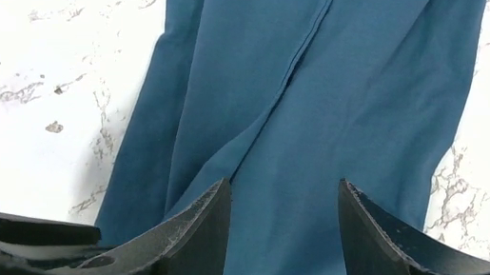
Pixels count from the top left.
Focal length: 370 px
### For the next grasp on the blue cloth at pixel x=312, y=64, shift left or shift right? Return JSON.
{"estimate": "right"}

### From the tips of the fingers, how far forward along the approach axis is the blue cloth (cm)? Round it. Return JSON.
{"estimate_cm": 10}

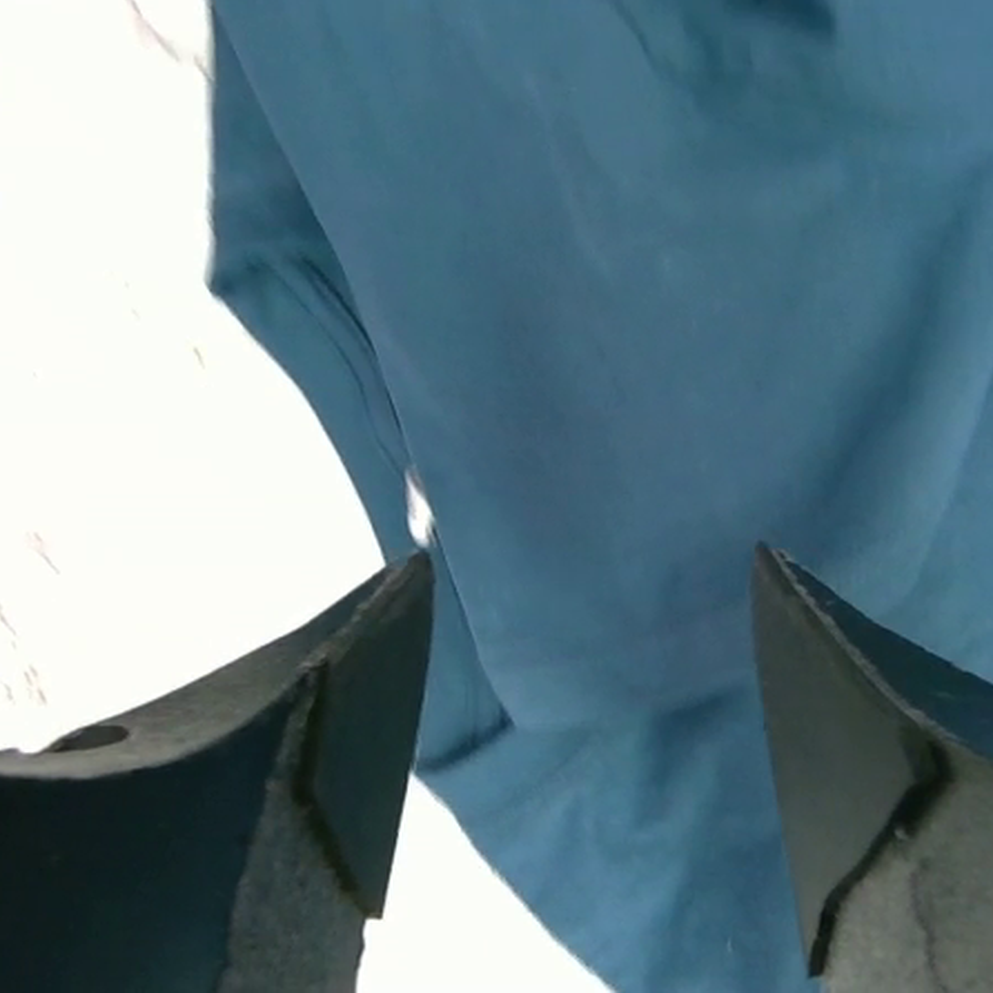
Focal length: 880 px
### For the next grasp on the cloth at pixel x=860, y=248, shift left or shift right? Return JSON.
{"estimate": "right"}

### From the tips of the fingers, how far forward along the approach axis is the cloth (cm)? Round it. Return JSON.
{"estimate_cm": 12}

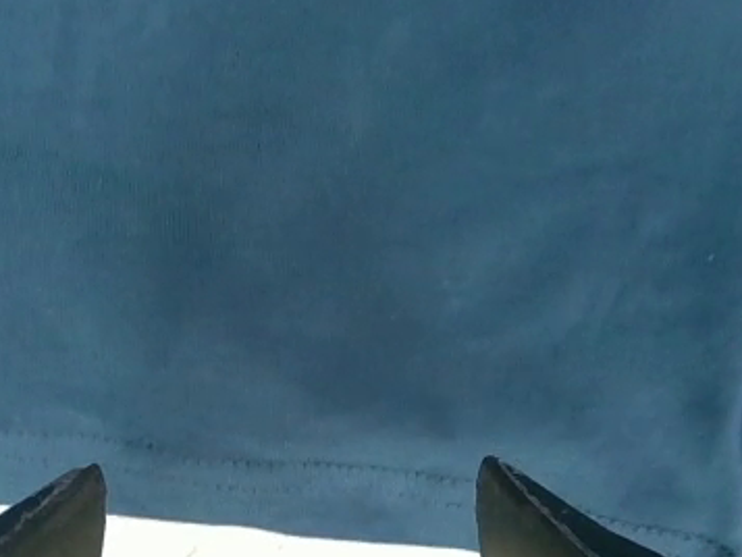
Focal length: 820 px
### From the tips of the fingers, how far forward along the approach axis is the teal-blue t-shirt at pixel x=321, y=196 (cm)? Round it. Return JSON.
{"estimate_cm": 4}

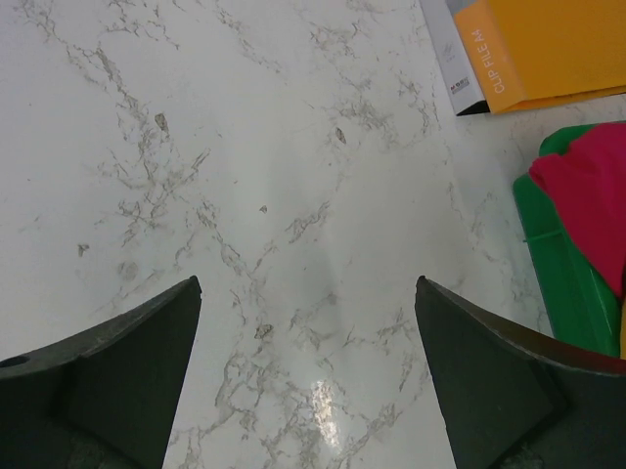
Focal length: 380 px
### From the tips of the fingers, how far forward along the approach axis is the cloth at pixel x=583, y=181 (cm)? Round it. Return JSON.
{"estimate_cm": 7}

